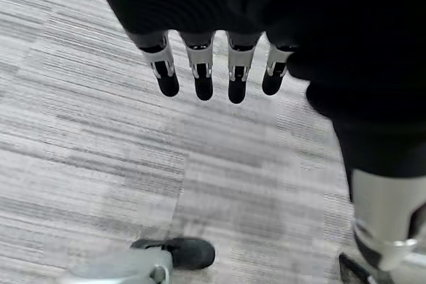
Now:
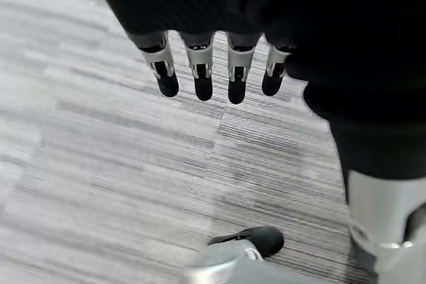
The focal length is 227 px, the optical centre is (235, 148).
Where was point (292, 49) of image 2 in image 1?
on the gripper
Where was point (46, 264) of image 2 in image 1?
out of view
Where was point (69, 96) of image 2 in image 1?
out of view
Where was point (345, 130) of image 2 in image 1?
on the gripper
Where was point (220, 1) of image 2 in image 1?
on the gripper
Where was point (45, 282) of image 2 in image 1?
out of view
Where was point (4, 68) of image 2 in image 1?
out of view
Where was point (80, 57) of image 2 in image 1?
out of view
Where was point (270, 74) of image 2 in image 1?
on the gripper
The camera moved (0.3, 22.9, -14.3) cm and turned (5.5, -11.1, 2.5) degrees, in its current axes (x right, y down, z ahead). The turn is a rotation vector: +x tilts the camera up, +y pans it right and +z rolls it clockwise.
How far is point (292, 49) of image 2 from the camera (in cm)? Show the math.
Same point in image 1: it moves with the camera, so can't triangulate
Depth by eye ≈ 5.2 cm
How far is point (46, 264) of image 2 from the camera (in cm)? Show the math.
Same point in image 1: out of view, so can't triangulate
Depth by eye ≈ 58.6 cm
